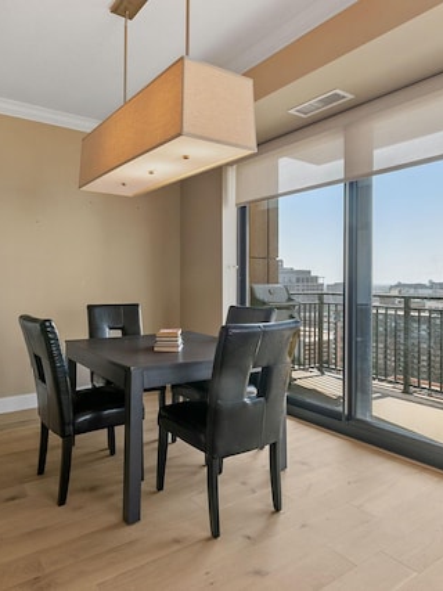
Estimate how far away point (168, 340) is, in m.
2.402
